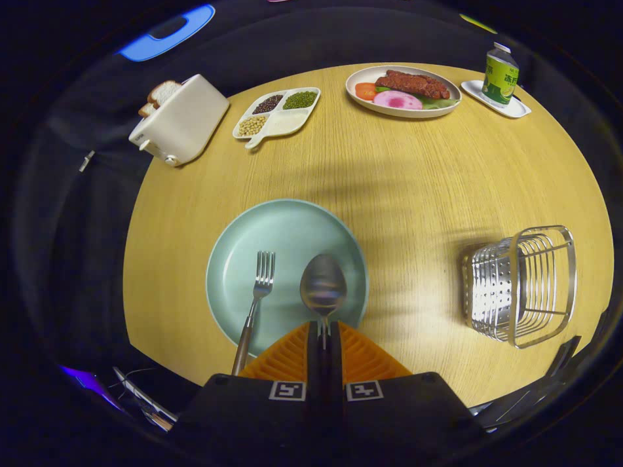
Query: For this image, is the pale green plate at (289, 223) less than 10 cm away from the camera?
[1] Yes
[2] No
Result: [2] No
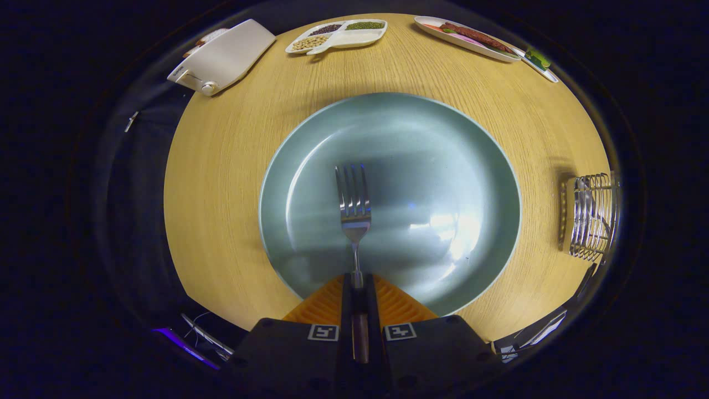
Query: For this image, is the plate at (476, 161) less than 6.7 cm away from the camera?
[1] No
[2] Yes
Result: [1] No
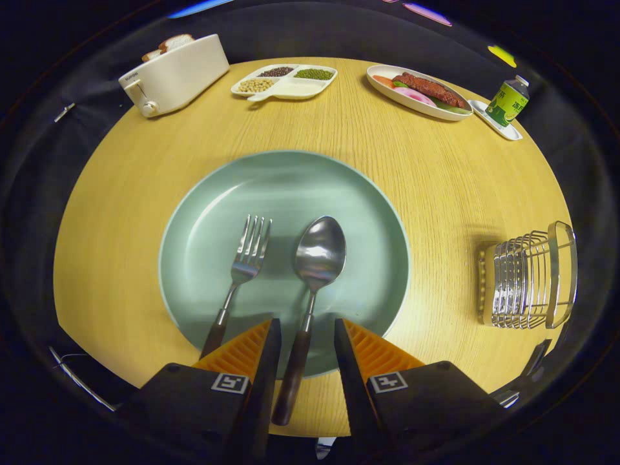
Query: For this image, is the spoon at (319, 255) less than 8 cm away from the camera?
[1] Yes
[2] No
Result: [2] No
